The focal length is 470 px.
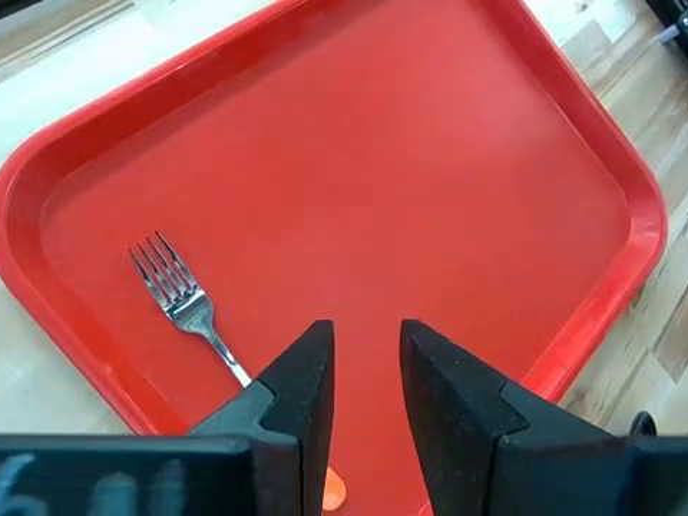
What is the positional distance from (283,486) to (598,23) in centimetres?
57.6

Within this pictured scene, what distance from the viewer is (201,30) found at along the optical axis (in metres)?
0.32

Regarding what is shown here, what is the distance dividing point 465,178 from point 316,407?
0.34 m

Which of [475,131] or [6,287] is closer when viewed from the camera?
[6,287]

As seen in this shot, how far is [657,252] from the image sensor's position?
41.3 centimetres

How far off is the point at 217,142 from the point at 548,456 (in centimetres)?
30.0

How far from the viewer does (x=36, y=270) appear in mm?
248

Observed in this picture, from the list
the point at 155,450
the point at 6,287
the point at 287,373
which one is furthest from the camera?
the point at 6,287

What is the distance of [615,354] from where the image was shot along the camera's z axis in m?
0.40

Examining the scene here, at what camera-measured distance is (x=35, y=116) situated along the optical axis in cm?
27.5

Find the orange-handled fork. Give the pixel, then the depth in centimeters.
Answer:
(172, 281), 28.1 centimeters

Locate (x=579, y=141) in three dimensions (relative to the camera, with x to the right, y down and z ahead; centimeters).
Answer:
(21.9, -10.9, 43.7)

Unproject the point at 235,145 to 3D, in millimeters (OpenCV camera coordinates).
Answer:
(-74, -77, 315)

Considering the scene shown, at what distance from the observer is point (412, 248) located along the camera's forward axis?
35.1 centimetres

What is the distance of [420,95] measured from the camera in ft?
1.25

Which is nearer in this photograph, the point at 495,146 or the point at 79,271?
the point at 79,271

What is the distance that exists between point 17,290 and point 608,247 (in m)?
0.45

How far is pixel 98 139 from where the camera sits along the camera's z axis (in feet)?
0.91
